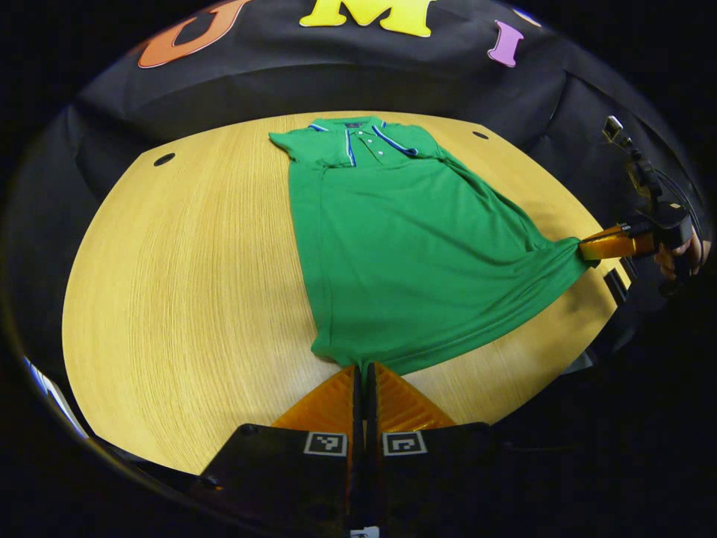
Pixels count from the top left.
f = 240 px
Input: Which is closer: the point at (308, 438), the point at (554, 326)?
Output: point at (308, 438)
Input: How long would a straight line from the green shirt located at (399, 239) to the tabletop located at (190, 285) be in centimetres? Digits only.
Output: 21.4
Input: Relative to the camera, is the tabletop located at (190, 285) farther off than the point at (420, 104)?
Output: No
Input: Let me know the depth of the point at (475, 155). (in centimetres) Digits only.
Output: 40.1
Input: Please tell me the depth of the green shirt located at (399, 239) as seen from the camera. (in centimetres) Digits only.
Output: 23.3
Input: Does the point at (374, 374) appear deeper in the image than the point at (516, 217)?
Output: No
